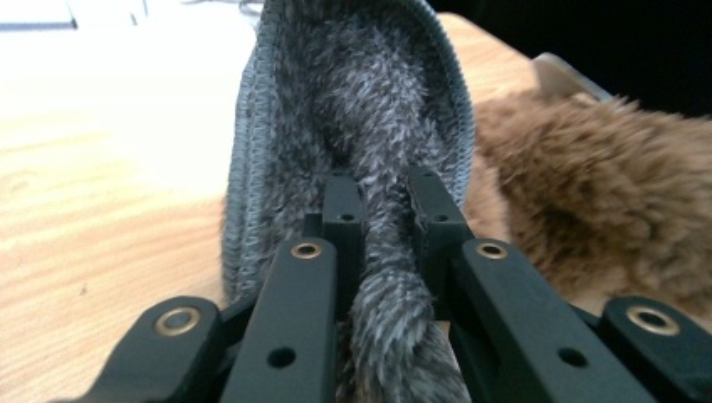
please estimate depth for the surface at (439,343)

78 millimetres, roughly.

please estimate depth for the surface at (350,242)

85 millimetres, roughly.

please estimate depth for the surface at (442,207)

89 millimetres, roughly.

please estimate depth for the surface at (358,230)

85 millimetres, roughly.

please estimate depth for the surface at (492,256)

75 millimetres, roughly.

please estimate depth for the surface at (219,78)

349 millimetres, roughly.

